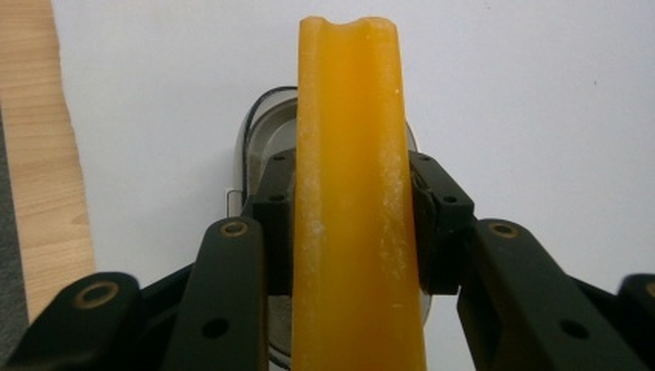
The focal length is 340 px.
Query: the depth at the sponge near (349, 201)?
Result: around 0.087 m
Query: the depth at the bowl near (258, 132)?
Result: around 0.165 m
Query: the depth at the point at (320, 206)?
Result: around 0.086 m
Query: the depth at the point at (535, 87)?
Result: around 0.242 m
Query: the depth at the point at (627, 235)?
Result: around 0.230 m
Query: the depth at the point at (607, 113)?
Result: around 0.249 m
